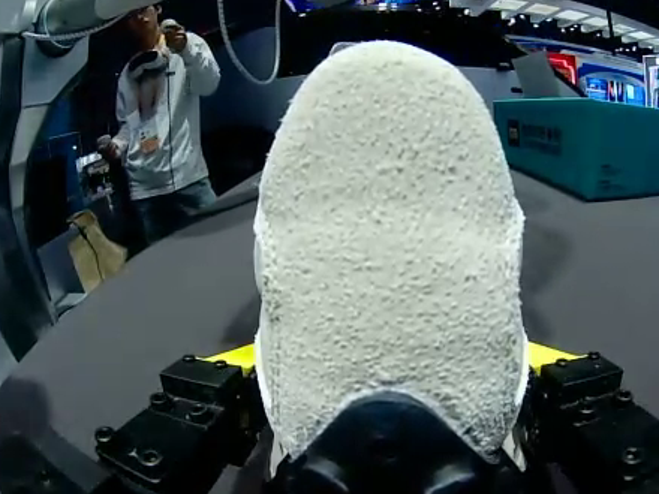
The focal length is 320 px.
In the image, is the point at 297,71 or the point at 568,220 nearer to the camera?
the point at 568,220

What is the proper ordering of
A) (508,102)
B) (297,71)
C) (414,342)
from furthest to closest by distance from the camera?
(297,71) > (508,102) > (414,342)

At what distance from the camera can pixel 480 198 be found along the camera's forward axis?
66 mm

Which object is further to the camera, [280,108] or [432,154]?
[280,108]

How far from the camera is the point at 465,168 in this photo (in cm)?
6.6

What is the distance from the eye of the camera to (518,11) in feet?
11.661

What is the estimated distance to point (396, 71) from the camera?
6.7cm

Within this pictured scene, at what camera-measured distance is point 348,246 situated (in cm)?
6.8

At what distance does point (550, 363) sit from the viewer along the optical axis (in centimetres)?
7.0

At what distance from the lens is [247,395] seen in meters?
0.083

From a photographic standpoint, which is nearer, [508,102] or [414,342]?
[414,342]

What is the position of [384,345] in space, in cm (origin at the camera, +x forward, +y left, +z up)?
(6.3, -1.1, -2.1)

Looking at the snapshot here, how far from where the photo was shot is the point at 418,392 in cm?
6.1

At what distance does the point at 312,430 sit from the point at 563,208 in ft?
1.260

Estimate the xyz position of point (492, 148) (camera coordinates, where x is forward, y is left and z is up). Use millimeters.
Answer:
(66, -38, 24)

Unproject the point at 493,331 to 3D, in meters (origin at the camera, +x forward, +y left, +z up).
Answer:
(0.063, -0.036, -0.020)

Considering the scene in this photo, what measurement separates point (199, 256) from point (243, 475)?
27.5 cm

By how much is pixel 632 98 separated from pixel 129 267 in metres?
6.807

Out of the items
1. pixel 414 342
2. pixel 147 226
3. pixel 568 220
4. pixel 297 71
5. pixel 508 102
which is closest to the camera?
pixel 414 342

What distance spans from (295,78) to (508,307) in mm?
2663

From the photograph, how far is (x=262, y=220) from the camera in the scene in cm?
7.7

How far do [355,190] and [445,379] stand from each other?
46 millimetres
